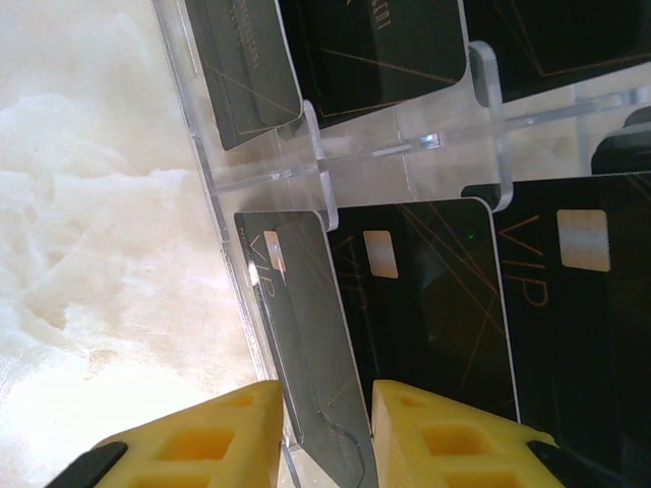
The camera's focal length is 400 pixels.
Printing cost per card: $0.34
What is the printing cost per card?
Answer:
$0.34 per card
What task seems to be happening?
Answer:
The gripper seems to be picking a card from the holder or putting one into it.
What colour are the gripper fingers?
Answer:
The gripper fingers are yellow.
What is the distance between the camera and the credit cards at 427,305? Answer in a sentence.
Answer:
The credit cards at 427,305 lie at roughly 8.0 cm from the camera.
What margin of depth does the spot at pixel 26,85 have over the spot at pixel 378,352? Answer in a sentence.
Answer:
The depth of the spot at pixel 26,85 minus the depth of the spot at pixel 378,352 comes out to 2.1 cm.
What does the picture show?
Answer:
A yellow two-fingered gripper is close to dark cards standing in a clear plastic holder on a pale marbled surface.
